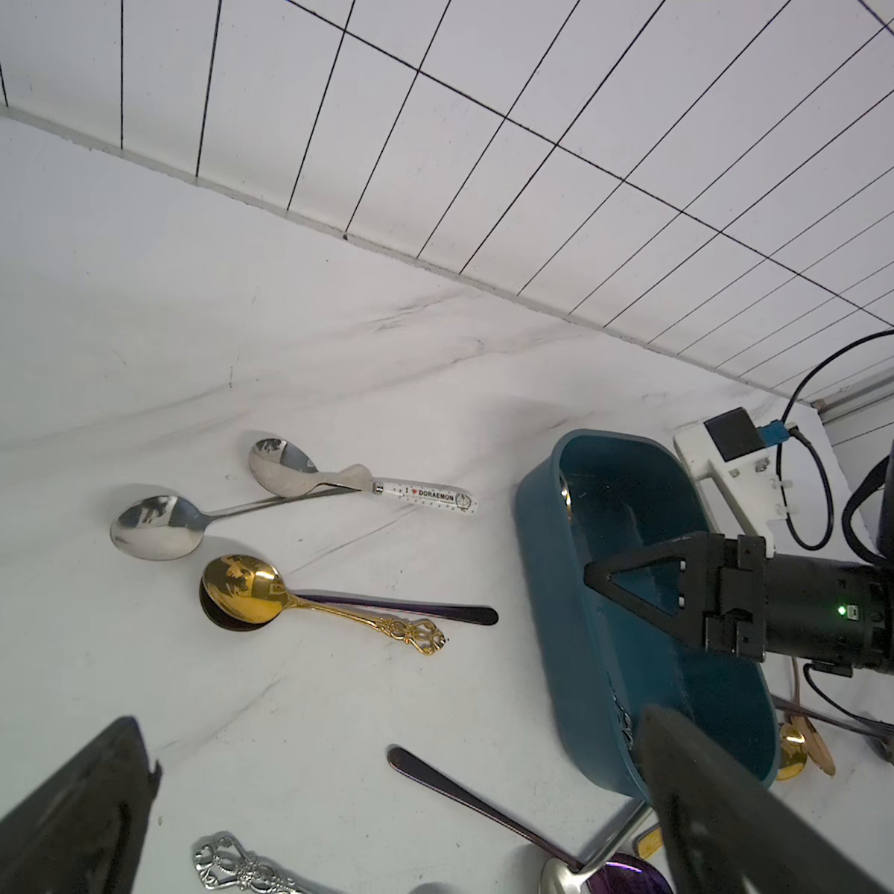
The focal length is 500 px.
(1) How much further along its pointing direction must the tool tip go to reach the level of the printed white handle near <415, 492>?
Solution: Roughly 10.0 inches.
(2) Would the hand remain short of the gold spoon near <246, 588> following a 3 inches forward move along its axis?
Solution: Yes.
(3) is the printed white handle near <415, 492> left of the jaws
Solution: No.
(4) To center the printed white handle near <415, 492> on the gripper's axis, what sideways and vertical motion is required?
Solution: Right 0.9 inches, down 4.2 inches.
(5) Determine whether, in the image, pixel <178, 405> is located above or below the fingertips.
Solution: Above.
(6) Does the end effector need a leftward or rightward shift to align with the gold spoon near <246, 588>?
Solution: Left.
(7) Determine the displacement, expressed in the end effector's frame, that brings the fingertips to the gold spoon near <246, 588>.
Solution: Left 3.0 inches, down 4.0 inches, forward 6.0 inches.
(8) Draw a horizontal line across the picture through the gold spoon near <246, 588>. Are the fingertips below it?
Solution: Yes.
